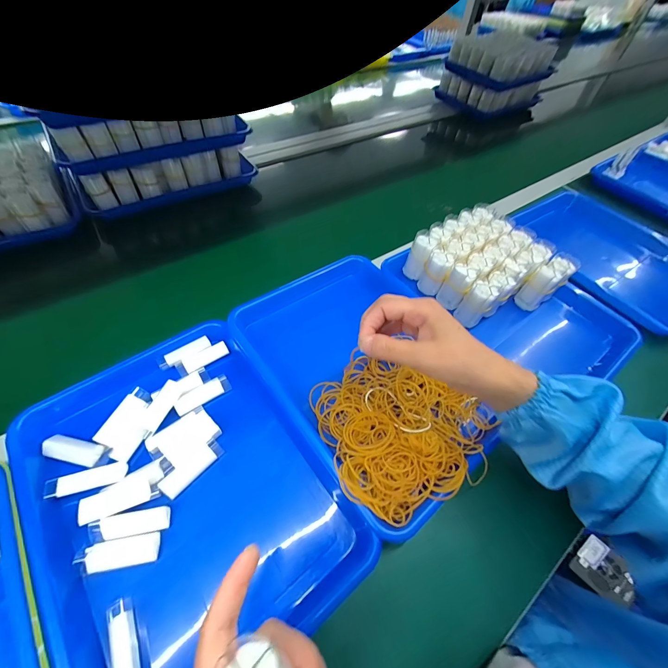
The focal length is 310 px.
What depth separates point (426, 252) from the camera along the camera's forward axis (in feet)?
1.509

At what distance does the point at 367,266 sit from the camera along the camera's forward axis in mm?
499

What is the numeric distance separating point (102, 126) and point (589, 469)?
0.765m

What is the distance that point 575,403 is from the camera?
25.3 centimetres

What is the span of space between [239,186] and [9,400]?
1.791 ft

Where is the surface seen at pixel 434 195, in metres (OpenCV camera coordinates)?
(0.445, -0.614, 1.366)

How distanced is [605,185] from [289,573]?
1.063 meters

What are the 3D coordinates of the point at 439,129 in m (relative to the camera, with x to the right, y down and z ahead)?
(0.397, -0.772, 1.158)

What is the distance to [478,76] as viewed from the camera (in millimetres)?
981

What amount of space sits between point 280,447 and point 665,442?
34.9 centimetres

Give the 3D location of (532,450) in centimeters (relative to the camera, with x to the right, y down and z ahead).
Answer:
(17.9, 10.5, 27.6)

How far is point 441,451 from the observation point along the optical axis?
32.3 centimetres

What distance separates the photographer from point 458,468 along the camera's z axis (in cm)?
31.6

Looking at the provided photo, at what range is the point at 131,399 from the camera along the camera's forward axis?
34.9 centimetres

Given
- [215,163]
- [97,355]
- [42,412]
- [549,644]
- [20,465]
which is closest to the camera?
[549,644]

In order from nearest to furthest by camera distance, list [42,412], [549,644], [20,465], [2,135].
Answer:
1. [549,644]
2. [20,465]
3. [42,412]
4. [2,135]

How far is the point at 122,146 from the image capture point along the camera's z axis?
20.71 inches

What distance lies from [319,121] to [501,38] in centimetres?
129.8

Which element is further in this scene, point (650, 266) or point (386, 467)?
point (650, 266)

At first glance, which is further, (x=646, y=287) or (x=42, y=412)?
(x=646, y=287)

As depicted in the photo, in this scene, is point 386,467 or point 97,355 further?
point 97,355

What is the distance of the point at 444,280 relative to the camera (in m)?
0.459

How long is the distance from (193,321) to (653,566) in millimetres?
746
